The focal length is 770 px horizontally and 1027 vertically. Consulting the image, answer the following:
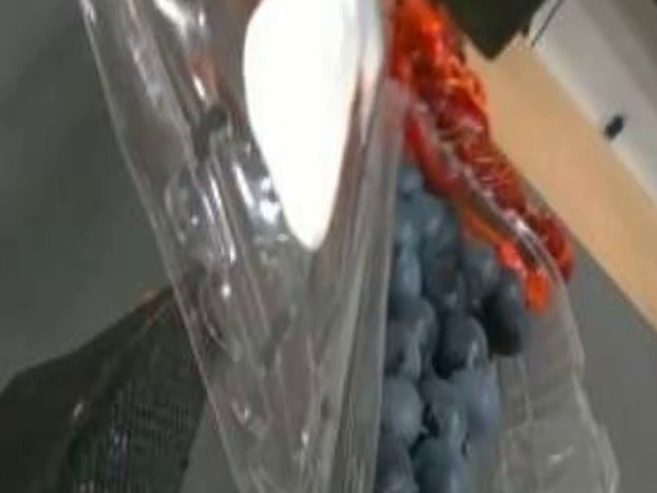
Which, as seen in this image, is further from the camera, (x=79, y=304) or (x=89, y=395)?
(x=79, y=304)

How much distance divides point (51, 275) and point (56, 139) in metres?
0.035

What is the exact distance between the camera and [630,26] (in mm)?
2827

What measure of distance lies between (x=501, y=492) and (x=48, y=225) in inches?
6.22

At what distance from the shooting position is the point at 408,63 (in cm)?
35.4

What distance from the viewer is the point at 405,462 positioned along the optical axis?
202mm

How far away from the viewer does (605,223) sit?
0.564 metres

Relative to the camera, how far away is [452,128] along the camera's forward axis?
352mm

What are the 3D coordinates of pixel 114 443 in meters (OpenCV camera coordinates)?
(-0.024, 0.017, 0.096)

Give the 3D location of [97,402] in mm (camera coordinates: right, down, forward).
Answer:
(-26, 13, 95)

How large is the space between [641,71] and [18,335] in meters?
3.080

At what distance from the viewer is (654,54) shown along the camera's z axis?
2861 mm

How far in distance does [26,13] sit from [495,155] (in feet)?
0.682

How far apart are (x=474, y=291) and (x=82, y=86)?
0.474 feet

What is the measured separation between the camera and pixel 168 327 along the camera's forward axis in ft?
0.370

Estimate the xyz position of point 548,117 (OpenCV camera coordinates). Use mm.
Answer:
(182, -80, 609)

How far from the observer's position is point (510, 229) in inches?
13.04

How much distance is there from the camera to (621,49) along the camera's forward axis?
2.878m
